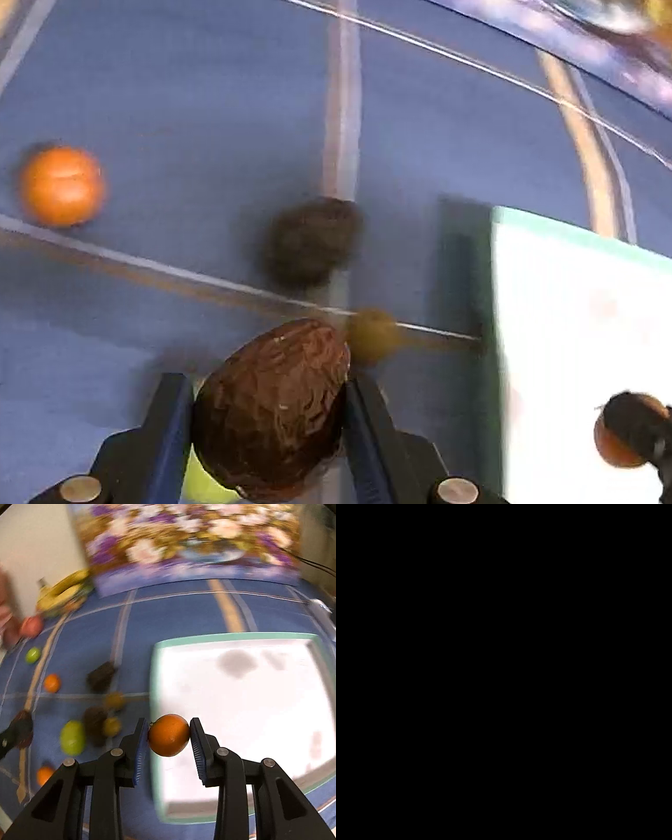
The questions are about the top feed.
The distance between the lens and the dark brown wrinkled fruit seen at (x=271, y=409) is 4.2 inches.
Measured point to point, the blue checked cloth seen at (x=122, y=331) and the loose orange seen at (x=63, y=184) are 2.7 inches apart.
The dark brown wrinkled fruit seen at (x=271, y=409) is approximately 1.3 inches in width.
